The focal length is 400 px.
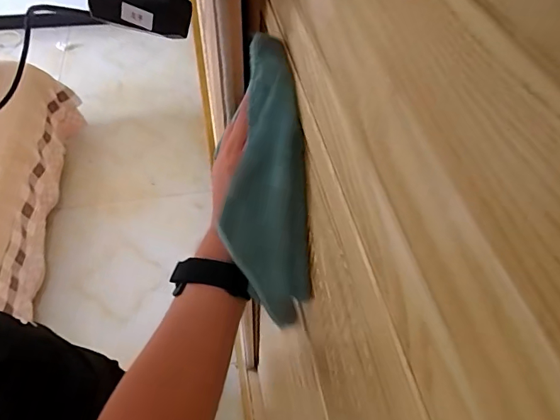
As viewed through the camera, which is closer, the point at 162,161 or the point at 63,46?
the point at 162,161

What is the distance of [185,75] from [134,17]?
2.003m

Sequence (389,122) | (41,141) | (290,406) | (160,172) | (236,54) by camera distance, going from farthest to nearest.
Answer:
(160,172) > (41,141) > (290,406) > (236,54) > (389,122)

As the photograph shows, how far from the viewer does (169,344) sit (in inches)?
13.22

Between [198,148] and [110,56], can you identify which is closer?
[198,148]

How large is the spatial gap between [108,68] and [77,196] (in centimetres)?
96.1

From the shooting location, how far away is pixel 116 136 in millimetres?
1874

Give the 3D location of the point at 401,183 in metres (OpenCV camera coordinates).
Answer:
(0.047, -0.010, 0.153)

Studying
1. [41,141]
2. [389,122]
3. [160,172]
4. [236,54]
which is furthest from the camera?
[160,172]

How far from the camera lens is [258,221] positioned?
1.079 feet

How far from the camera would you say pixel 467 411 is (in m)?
0.129

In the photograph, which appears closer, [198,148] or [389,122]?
[389,122]

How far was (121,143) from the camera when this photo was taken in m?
1.869

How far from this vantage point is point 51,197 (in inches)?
60.84

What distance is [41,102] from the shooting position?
60.96 inches

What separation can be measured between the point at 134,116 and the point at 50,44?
0.807 meters

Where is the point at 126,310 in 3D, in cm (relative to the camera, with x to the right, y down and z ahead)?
(-59.5, 38.8, 154.1)

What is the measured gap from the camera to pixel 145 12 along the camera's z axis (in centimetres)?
28.8

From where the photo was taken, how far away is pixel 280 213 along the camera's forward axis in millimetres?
323

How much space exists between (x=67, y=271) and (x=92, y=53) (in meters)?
1.395

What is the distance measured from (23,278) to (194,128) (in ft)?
3.340

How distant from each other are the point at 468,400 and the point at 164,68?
233.7cm

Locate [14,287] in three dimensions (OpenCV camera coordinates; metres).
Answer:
(-0.812, 0.236, 1.220)
